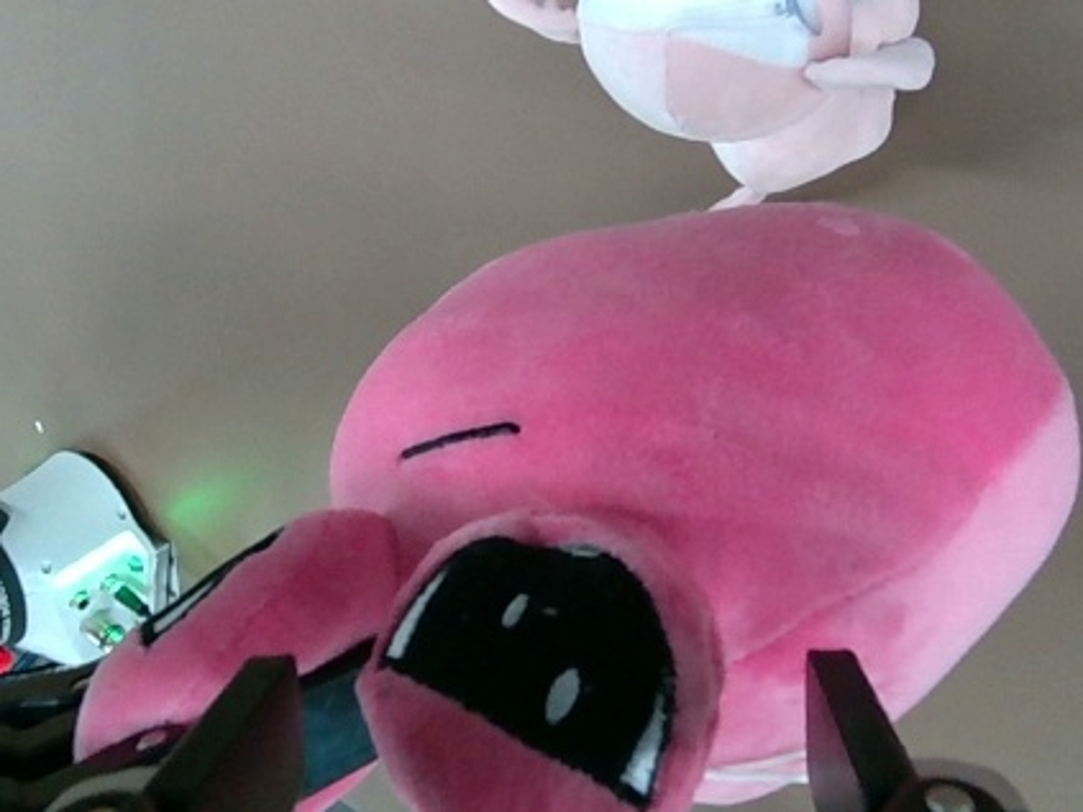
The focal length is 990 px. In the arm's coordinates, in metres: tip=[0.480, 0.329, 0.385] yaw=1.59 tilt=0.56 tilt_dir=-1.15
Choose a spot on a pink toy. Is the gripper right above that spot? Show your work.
Pink toy: pixel (682, 454)
Going straight down, the gripper lands at: (552, 680)
Error right in the image ≈ 0.007 m
Error up in the image ≈ 0.028 m
Image right, in the arm's axes = (cos(yaw), sin(yaw)) = (cos(1.59), sin(1.59)) = (-0.019, 1.000)
Image up, in the arm's axes = (-sin(yaw), cos(yaw)) = (-1.000, -0.019)
Move = error right · image right + error up · image up = 0.007 · (-0.019, 1.000) + 0.028 · (-1.000, -0.019) = (-0.028, 0.006) m
Goal = tip + move = (0.480, 0.329) + (-0.028, 0.006) = (0.452, 0.335) m
Distance to move = √((-0.028)² + 0.006²) = 0.029 m
Lined up (within 0.02 m)? 0.029 ≥ 0.02, so no
